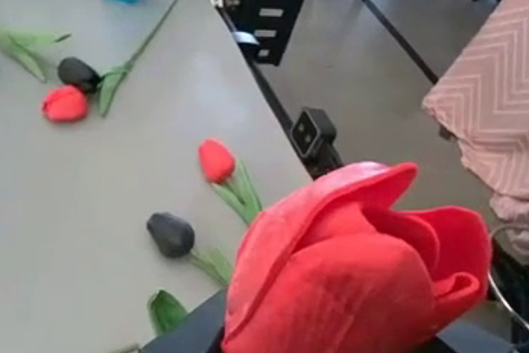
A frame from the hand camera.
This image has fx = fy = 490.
The black tulip located at <172, 235> lies ahead of the gripper tips, along the gripper axis, by 30.6 cm.
The side of the gripper that the black tulip located at <172, 235> is on is the left.
Distance from the fingertips to the red tulip located at <359, 276>: 3.5 cm.
